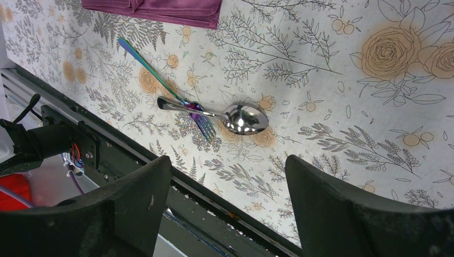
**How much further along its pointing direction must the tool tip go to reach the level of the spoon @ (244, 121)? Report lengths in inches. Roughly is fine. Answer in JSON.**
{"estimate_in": 4}

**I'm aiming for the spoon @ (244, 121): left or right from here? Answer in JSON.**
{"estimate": "right"}

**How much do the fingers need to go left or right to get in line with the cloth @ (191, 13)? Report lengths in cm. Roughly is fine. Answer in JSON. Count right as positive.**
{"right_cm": -4}

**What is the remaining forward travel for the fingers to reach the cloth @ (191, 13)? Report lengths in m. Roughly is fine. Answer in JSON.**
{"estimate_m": 0.20}

